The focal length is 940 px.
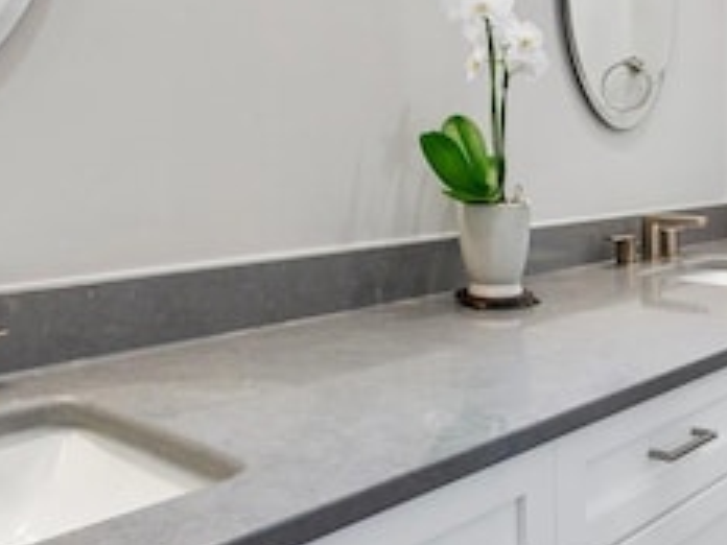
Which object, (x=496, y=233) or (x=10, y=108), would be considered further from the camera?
(x=496, y=233)

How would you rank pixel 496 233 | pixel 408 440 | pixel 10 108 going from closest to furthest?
pixel 408 440 < pixel 10 108 < pixel 496 233

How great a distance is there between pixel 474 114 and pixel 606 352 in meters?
0.63

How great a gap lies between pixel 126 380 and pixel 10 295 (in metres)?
0.17

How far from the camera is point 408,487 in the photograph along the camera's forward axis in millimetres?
855

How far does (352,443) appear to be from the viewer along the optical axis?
92 centimetres

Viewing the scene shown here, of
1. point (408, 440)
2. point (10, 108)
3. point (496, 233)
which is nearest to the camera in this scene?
point (408, 440)

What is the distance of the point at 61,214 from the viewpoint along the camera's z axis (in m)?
1.18

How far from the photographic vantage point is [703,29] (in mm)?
2514

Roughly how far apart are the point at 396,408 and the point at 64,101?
22.2 inches

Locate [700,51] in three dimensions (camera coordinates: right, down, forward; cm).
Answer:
(90, -60, 251)

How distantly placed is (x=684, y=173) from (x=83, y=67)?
175cm

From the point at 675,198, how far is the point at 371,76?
1.16 m

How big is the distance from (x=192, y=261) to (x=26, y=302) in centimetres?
26

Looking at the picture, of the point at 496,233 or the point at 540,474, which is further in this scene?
the point at 496,233

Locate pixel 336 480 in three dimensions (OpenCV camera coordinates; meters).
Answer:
(-0.02, 0.17, 0.82)

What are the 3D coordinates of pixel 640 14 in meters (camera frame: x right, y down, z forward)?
(0.67, -0.63, 2.24)

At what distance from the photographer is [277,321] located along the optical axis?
1.44 metres

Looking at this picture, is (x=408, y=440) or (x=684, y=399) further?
(x=684, y=399)

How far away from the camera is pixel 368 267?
1581 mm

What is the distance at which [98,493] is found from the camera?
0.99 meters

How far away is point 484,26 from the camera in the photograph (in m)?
1.56

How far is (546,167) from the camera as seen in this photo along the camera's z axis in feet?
6.50
